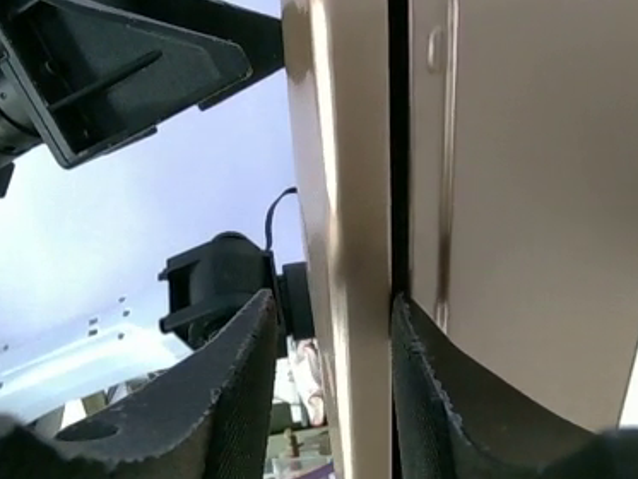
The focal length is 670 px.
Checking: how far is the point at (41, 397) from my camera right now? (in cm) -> 51.6
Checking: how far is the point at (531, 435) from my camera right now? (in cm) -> 7.8
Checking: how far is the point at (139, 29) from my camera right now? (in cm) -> 26.2
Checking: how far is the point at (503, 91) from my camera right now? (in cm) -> 12.4
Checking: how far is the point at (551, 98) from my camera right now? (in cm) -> 12.6
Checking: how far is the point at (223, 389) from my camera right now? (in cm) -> 9.5
